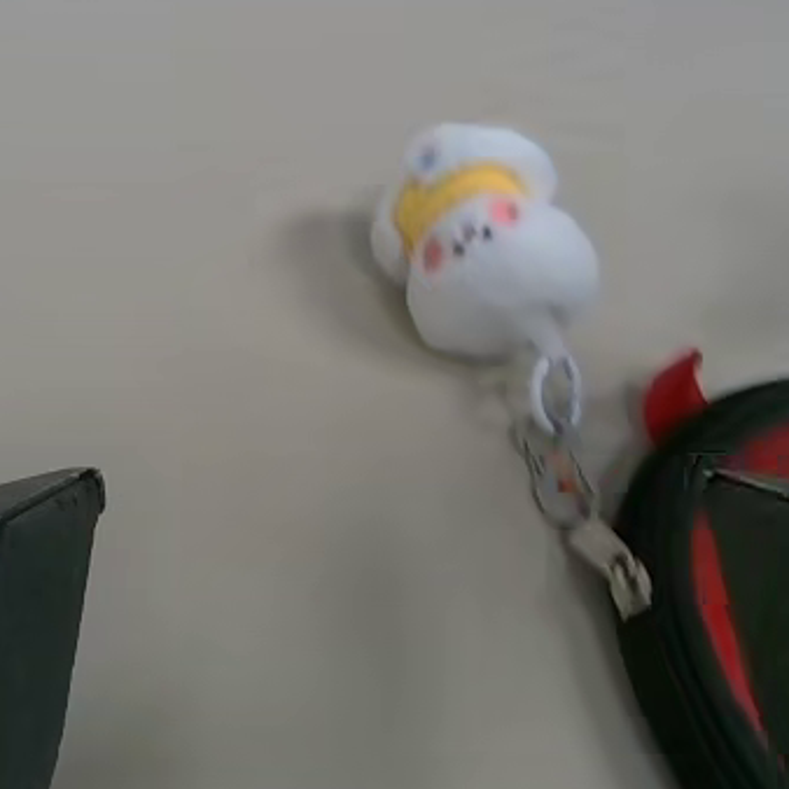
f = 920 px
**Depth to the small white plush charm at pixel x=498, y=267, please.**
Approx. 21.9cm

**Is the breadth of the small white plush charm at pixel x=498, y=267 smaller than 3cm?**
No

